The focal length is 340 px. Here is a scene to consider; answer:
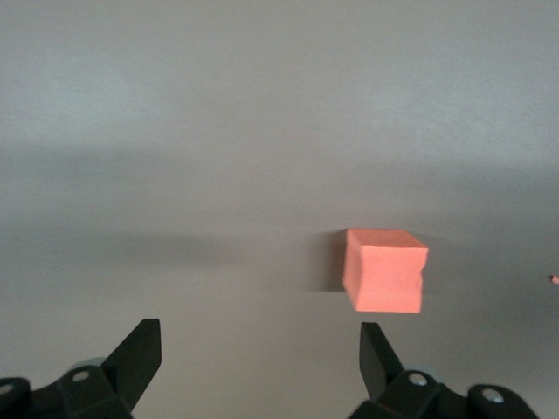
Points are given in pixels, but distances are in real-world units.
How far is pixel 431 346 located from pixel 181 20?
422 millimetres

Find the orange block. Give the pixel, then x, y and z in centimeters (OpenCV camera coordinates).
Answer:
(385, 272), at (9.0, 5.2, 29.5)

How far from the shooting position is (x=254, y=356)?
379mm

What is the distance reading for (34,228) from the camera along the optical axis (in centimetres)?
34.5

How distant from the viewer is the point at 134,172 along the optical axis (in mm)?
333

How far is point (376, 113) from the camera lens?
0.32 metres

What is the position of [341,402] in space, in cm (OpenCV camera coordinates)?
(6.9, 22.2, 39.2)

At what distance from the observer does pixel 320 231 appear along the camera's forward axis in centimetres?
34.8

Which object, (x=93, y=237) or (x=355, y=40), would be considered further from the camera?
(x=93, y=237)

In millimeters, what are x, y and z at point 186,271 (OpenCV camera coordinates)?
(-101, 62, 356)

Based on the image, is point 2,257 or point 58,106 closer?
point 58,106

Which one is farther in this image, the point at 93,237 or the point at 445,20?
the point at 93,237

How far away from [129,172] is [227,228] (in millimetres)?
111

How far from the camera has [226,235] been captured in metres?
0.35

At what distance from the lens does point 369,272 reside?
0.29 m

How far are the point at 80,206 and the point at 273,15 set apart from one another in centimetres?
26.4

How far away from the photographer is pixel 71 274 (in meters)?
0.36

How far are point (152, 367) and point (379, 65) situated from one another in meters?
0.30
